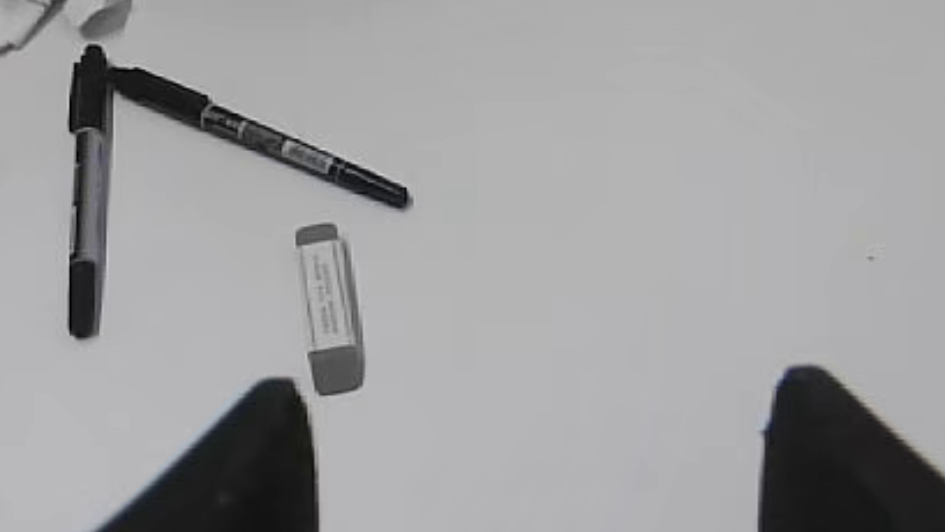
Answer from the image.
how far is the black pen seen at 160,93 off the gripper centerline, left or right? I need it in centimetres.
left: 14.8
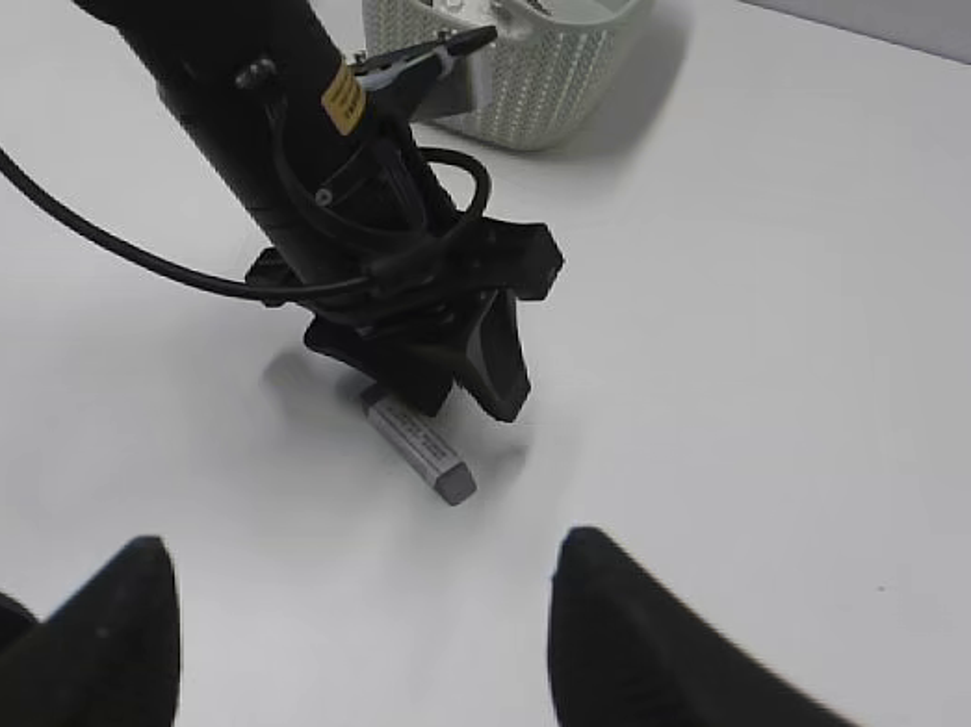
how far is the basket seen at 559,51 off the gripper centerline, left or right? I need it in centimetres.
right: 9.9
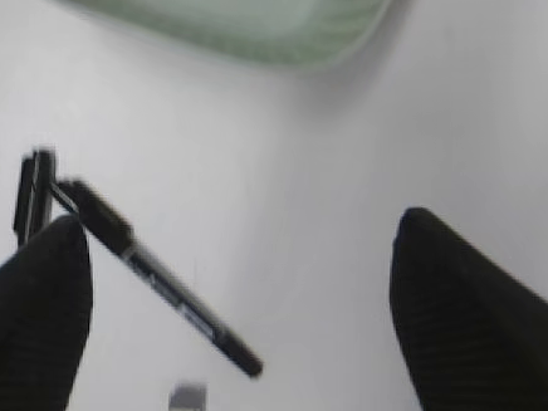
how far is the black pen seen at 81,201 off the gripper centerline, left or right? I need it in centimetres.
left: 7.6
